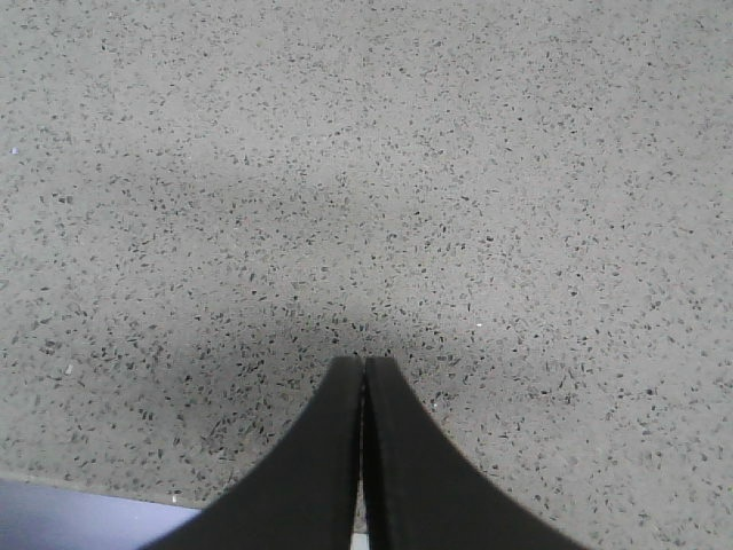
Which is more close to camera, the spot at (422, 495) or the spot at (682, 53)?
Answer:
Looking at the spot at (422, 495) and the spot at (682, 53), what sits nearer the lens is the spot at (422, 495).
In this picture, how far from the camera is the spot at (72, 389)?
Answer:
The image puts the spot at (72, 389) at a depth of 22.7 cm.
Does the spot at (643, 510) appear deeper in the image than the spot at (346, 122)? (Y/N)
Answer:
N
distance from camera to the spot at (194, 119)?
Answer:
From where the picture was taken, the spot at (194, 119) is about 28.2 cm away.
The spot at (313, 249): less than 50 cm from camera? (Y/N)
Answer:
Y
The spot at (313, 249) to the spot at (346, 122), how far?
Answer:
As the crow flies, the spot at (313, 249) to the spot at (346, 122) is 7.4 cm.
